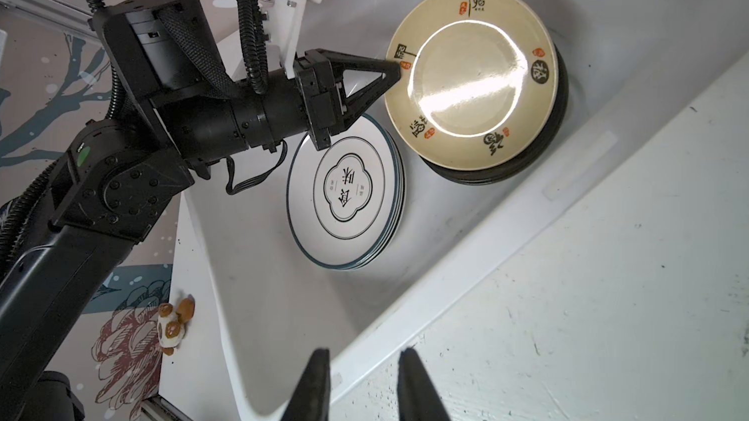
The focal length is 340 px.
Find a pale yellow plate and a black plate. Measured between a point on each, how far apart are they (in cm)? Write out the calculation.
Pale yellow plate: at (472, 78), depth ≈ 30.5 cm
Black plate: at (496, 173), depth ≈ 30.0 cm
Offset in the image plane ≈ 8.3 cm
Depth offset = 30.5 - 30.0 = 0.5 cm
Straight-line distance = sqrt(offset in the image plane^2 + depth offset^2) = sqrt(8.3^2 + 0.5^2) = 8.3 cm
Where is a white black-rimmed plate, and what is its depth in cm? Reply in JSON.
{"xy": [347, 201], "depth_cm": 40.7}
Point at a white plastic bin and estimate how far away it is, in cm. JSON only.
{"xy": [508, 251], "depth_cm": 17.3}
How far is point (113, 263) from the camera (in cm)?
25.3
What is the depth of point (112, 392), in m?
0.693
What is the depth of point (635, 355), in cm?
24.4
